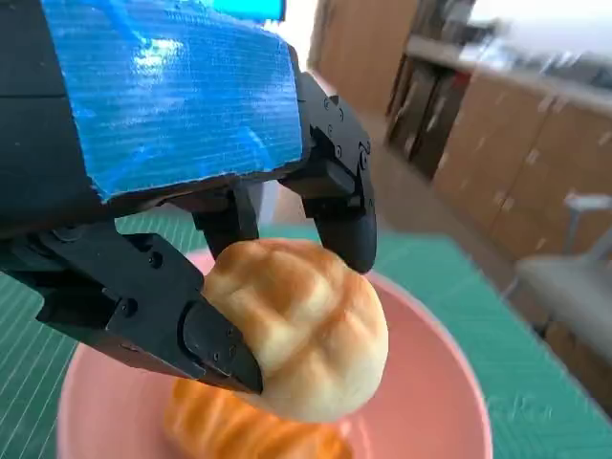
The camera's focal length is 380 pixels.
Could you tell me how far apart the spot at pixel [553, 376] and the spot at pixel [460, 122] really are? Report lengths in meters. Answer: 2.140 meters or so.
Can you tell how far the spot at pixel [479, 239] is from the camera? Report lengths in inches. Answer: Around 70.1 inches.
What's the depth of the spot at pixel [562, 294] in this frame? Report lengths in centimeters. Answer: Approximately 94.8 centimeters.
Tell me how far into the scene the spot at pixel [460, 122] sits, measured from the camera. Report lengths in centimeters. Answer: 219.8 centimeters or so.
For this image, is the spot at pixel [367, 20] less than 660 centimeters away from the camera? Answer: Yep
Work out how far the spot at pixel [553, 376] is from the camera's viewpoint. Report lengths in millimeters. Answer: Close to 327 millimeters.
